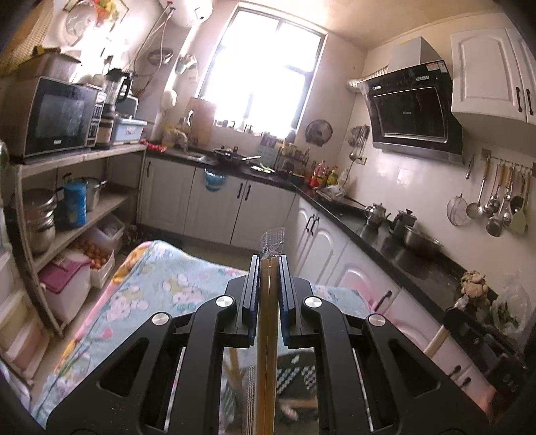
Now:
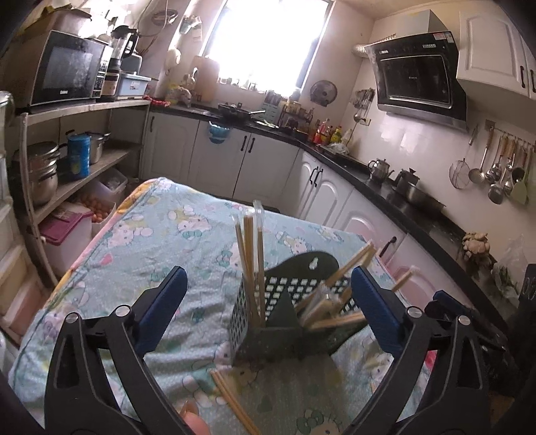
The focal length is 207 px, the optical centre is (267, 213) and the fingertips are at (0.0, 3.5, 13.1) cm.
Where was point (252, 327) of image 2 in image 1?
[238, 415]
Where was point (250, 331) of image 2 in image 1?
[236, 418]
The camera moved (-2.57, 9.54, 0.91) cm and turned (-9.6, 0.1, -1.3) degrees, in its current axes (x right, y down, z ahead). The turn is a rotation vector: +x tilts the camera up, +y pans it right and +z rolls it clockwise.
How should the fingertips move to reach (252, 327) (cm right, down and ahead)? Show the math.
In image 1: (238, 415)
Lens distortion: too large to triangulate
Depth ≈ 18.6 cm
Right of the camera ≈ -1.5 cm
Down from the camera ≈ 11.5 cm
From the fingertips = (right, down, depth) - fingertips = (-1.5, 11.5, 18.6) - (0.0, 3.5, 13.1) = (-1.5, 8.0, 5.5) cm
Between the fingers? no
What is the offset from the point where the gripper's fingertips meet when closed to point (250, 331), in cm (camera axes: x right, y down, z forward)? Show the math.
In image 1: (236, 418)
Lens distortion: too large to triangulate
Depth ≈ 18.3 cm
Right of the camera ≈ -1.7 cm
Down from the camera ≈ 11.9 cm
From the fingertips = (right, down, depth) - fingertips = (-1.7, 11.9, 18.3) - (0.0, 3.5, 13.1) = (-1.7, 8.4, 5.2) cm
Between the fingers? no
